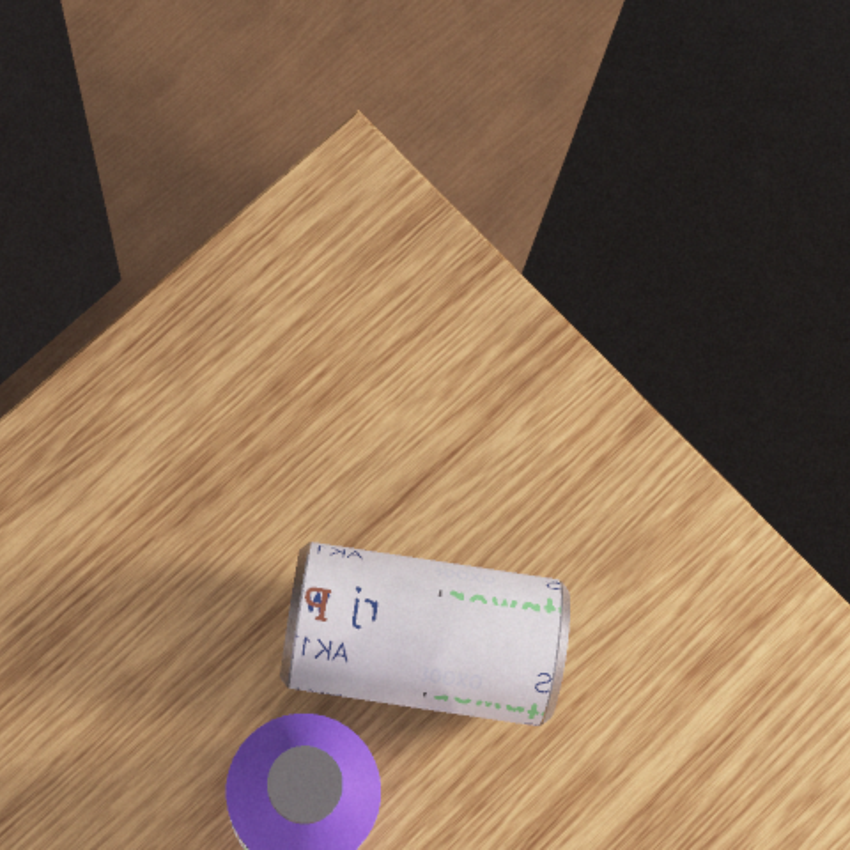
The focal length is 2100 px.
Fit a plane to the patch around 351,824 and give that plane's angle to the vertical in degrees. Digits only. 36
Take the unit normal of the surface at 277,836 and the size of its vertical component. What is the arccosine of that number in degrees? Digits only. 53
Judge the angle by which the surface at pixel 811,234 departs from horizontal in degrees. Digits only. 90
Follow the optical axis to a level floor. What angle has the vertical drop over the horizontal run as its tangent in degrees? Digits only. 75
